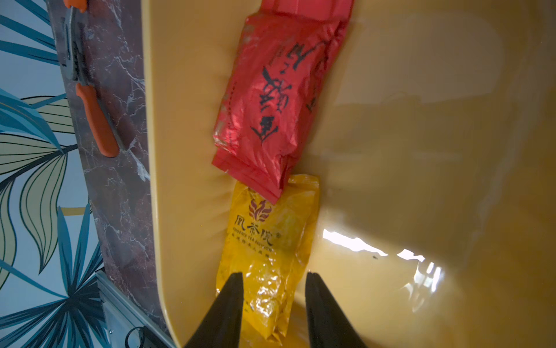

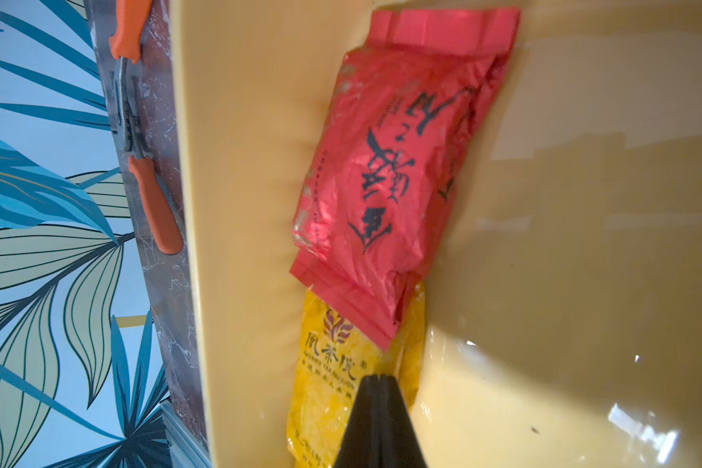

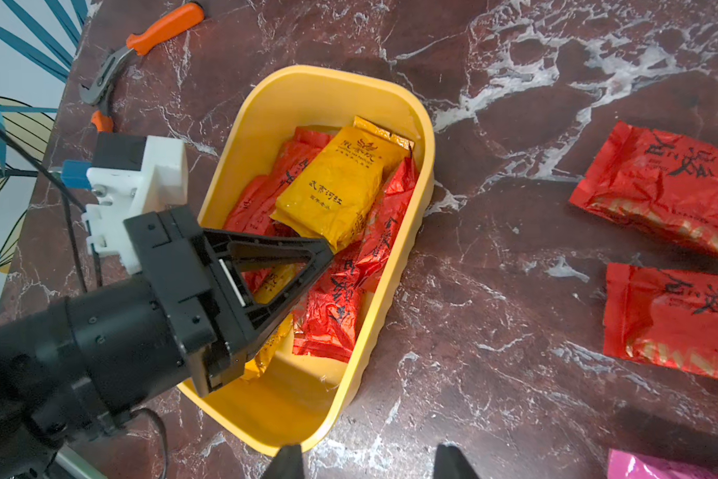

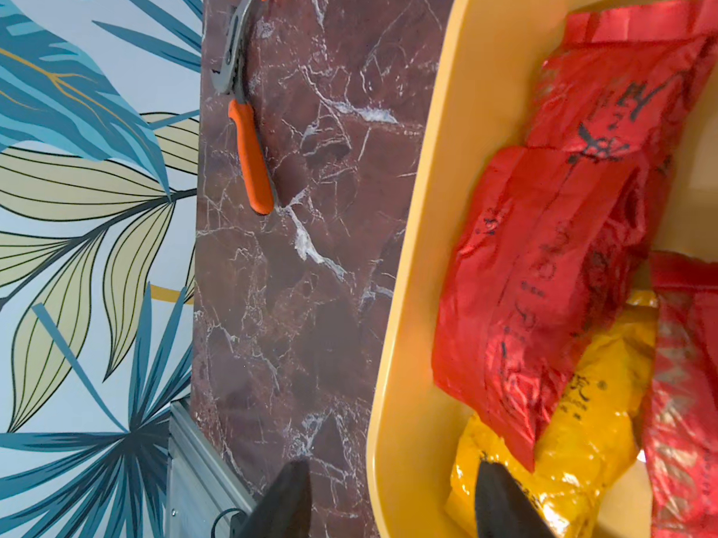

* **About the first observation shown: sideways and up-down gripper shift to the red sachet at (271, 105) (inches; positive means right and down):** [0, -3]
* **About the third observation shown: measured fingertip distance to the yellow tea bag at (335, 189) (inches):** 7
